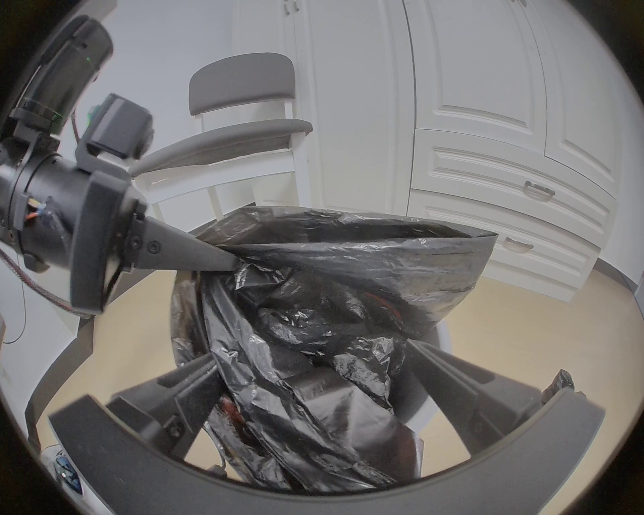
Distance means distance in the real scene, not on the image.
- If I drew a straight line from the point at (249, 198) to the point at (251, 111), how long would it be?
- The direct distance between the point at (249, 198) and the point at (251, 111) works out to 0.587 m.
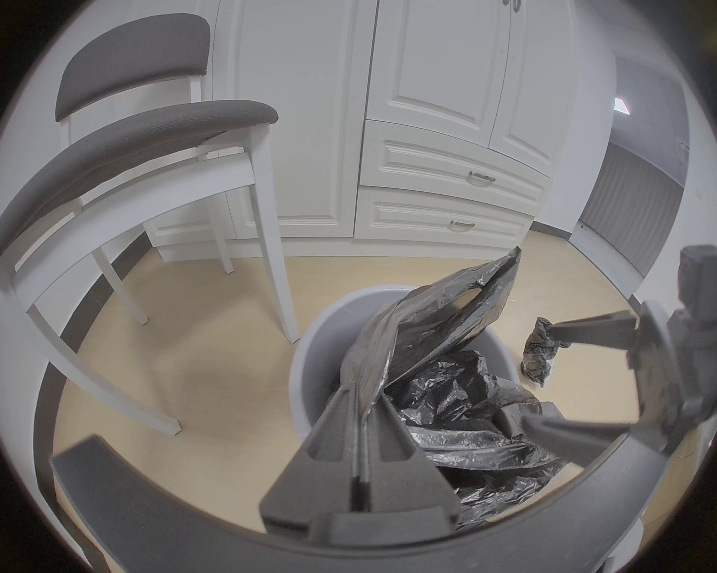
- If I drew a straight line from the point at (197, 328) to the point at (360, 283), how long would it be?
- The direct distance between the point at (197, 328) and the point at (360, 283) works out to 0.488 m.
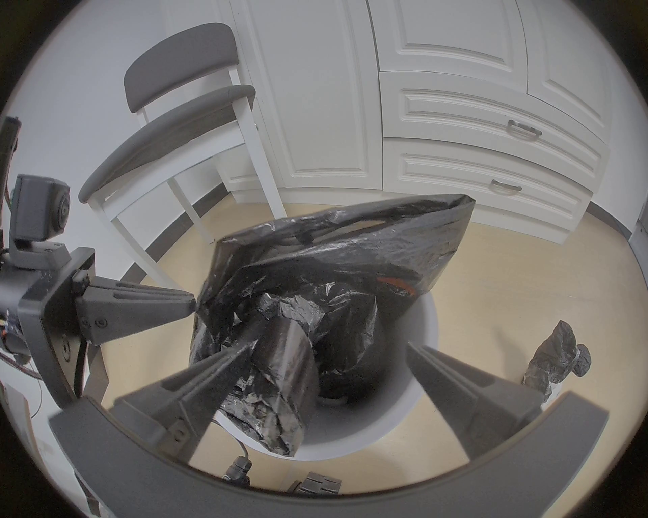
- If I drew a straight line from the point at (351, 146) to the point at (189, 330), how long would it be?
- The direct distance between the point at (351, 146) and the point at (189, 330) works out to 0.750 m.
